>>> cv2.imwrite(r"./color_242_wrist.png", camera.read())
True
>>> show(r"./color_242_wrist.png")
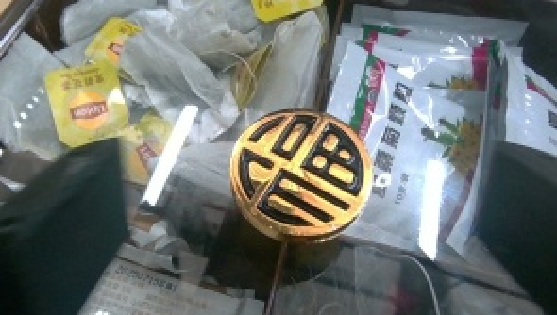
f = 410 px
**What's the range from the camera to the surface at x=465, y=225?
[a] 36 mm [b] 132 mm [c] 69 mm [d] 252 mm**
[b]

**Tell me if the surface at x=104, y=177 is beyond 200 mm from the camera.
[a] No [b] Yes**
[a]

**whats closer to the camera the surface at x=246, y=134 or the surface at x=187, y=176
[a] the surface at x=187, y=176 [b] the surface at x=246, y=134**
[b]

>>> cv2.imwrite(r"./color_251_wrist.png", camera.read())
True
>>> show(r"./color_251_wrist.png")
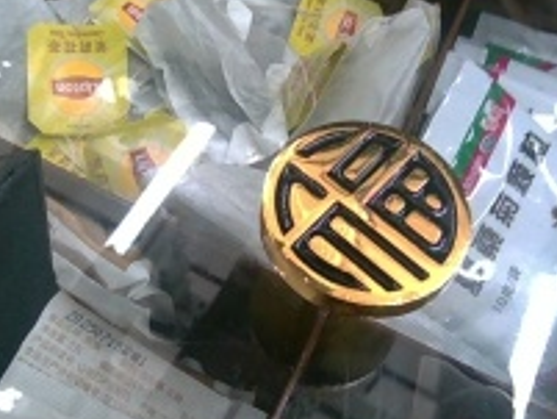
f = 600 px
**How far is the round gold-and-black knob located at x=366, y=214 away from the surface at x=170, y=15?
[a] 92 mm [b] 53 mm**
[a]

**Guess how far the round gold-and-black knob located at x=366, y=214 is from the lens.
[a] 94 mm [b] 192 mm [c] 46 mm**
[a]

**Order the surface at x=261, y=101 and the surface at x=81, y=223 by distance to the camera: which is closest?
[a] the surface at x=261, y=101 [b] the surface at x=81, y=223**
[b]

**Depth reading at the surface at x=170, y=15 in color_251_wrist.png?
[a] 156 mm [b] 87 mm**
[a]

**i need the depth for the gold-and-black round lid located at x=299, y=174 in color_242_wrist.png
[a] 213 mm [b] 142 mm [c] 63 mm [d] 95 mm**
[d]

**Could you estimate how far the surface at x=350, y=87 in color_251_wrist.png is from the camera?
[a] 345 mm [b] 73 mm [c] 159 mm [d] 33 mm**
[c]

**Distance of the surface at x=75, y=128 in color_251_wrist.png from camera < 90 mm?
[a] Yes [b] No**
[b]

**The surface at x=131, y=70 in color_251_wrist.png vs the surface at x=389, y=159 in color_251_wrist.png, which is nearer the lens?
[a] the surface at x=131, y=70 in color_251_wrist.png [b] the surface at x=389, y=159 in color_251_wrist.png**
[b]

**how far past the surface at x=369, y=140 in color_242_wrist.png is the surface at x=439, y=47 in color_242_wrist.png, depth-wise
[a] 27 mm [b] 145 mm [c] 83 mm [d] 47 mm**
[d]

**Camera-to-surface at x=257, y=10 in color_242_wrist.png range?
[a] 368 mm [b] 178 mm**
[b]

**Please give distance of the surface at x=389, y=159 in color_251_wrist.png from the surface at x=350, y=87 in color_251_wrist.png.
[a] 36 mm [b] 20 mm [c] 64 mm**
[c]

